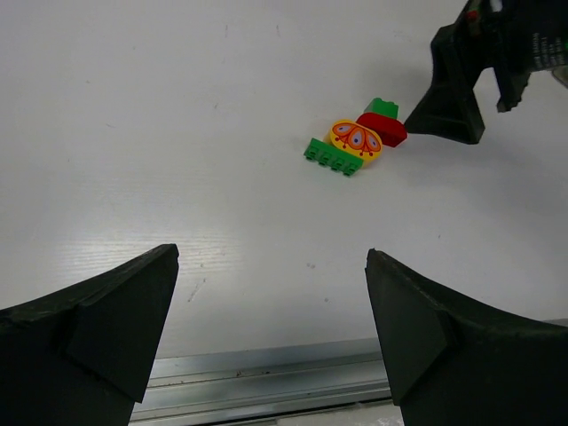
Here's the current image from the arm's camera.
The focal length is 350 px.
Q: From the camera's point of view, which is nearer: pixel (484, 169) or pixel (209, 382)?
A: pixel (209, 382)
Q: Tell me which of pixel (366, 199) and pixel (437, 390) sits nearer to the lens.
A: pixel (437, 390)
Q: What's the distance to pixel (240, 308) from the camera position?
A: 36.5 centimeters
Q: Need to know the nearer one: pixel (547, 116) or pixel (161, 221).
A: pixel (161, 221)
